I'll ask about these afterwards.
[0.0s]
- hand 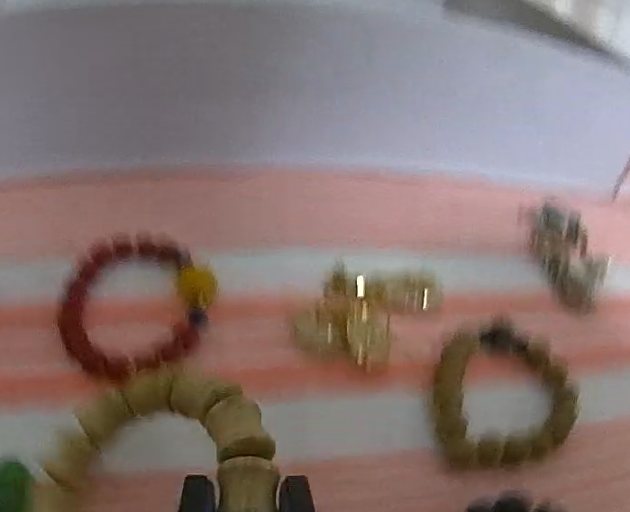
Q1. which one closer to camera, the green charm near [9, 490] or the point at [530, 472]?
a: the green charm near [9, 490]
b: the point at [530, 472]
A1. a: the green charm near [9, 490]

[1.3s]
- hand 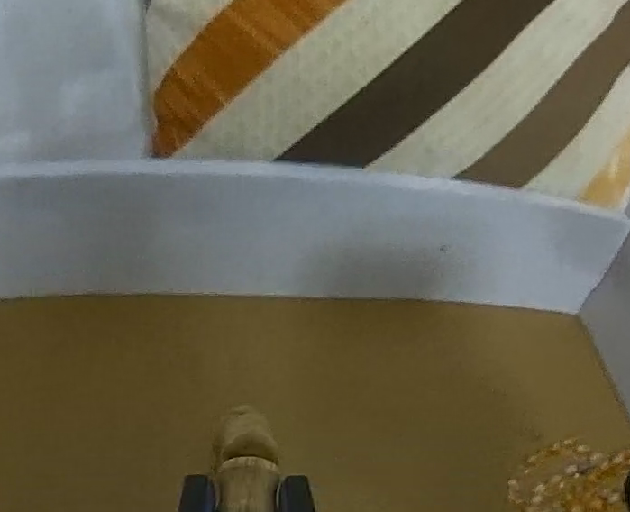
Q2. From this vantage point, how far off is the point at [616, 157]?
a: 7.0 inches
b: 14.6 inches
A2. b: 14.6 inches

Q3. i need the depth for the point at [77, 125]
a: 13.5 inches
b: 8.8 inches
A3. a: 13.5 inches

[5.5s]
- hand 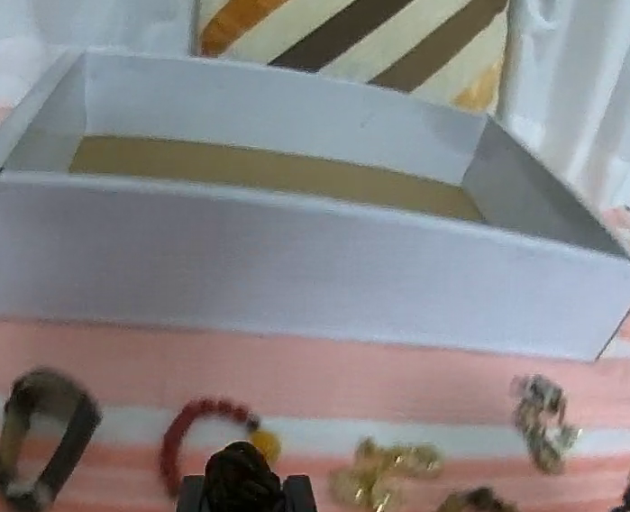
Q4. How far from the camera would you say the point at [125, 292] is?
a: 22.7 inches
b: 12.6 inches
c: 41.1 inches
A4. b: 12.6 inches

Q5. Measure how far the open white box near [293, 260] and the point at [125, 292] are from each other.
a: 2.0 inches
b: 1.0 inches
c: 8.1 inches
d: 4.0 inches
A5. d: 4.0 inches

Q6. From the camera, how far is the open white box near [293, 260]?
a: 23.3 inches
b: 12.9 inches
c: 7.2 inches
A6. b: 12.9 inches

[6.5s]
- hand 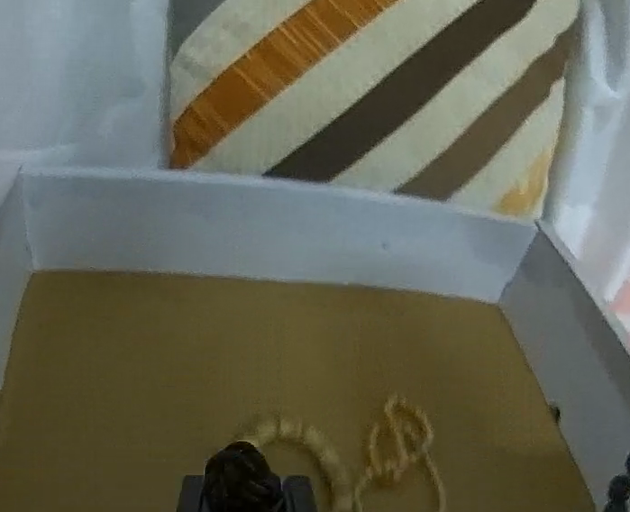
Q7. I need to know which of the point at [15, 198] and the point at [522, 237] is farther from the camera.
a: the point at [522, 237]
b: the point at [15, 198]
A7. a: the point at [522, 237]

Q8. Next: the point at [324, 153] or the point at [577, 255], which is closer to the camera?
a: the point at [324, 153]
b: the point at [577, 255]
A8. a: the point at [324, 153]

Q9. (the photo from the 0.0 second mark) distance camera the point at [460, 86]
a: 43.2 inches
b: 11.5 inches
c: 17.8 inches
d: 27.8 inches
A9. b: 11.5 inches

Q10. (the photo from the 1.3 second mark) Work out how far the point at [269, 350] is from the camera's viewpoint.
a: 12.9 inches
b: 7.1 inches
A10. a: 12.9 inches

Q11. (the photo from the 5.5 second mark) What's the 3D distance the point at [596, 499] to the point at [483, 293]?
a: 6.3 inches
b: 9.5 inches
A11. a: 6.3 inches

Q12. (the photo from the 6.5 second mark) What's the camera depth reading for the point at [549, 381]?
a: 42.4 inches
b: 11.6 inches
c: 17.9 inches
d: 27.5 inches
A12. c: 17.9 inches

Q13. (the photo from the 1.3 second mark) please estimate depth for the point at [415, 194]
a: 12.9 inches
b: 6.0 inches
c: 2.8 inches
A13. a: 12.9 inches

